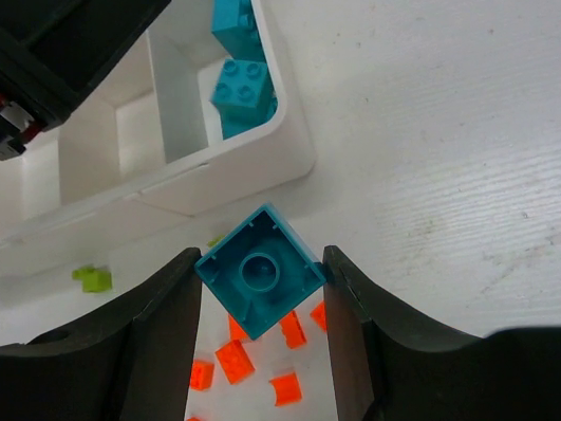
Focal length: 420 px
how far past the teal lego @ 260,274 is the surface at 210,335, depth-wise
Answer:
6.0 inches
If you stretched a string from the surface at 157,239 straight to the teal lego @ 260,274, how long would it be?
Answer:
8.2 inches
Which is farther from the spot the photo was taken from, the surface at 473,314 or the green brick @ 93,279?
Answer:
the green brick @ 93,279
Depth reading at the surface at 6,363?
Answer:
1.7 inches
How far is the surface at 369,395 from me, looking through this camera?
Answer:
2.9 inches
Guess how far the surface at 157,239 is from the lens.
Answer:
12.9 inches
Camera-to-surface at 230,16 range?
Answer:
10.1 inches
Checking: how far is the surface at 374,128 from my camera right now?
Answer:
11.0 inches
